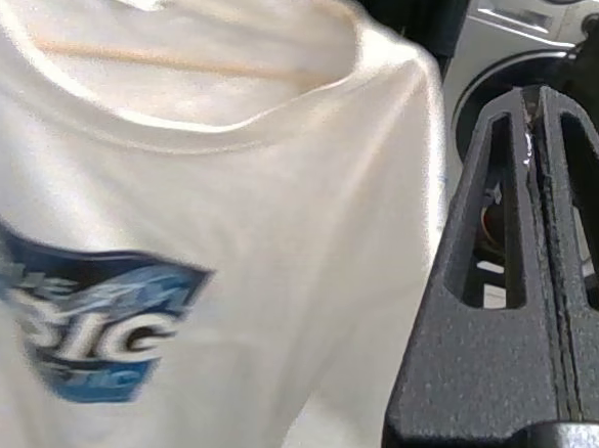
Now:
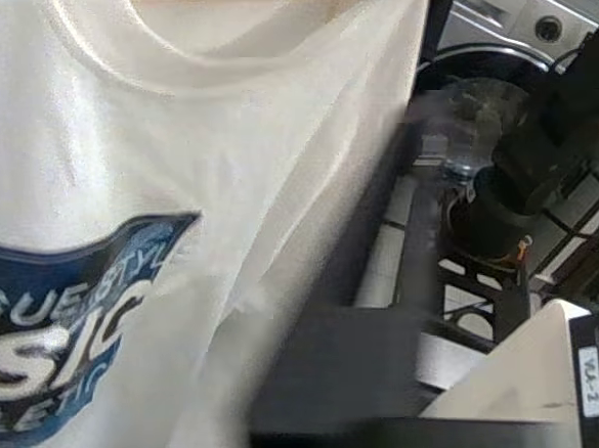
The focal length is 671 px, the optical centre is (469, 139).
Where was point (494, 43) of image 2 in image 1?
[545, 49]
